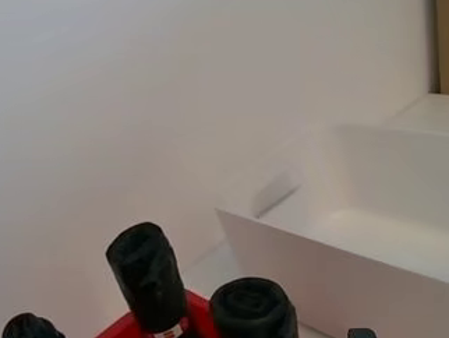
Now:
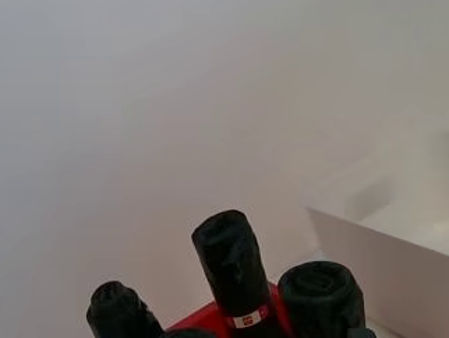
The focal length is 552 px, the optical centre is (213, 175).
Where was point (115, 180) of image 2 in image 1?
[10, 194]
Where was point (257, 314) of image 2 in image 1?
[178, 328]
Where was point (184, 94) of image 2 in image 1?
[81, 96]
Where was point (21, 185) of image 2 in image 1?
out of view
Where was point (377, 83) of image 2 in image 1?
[271, 76]
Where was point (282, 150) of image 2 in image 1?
[183, 148]
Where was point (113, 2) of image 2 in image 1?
out of view
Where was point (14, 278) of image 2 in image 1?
out of view
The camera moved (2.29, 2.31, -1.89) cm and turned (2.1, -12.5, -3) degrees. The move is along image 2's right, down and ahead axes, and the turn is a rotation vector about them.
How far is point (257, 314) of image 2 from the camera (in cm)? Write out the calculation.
Same point in image 1: (178, 328)
Lens distortion: small
With the camera's turn undone = (178, 328) rotated by (-2.1, 12.5, 3) degrees = (291, 353)
Disparity in y = 353 - 314 = 39 px
Pixels from centre = 353 - 175 = 178 px
Depth = (focal length * move down - pixels from centre * move ahead) / disparity = (552 * 2.31 - 178 * (-1.89)) / 39 = (1275.12 - (-336.42)) / 39 = 1611.54 / 39 = 41.3 cm
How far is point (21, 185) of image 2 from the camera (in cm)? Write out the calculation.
Same point in image 1: out of view, so can't triangulate
Depth: about 48.5 cm
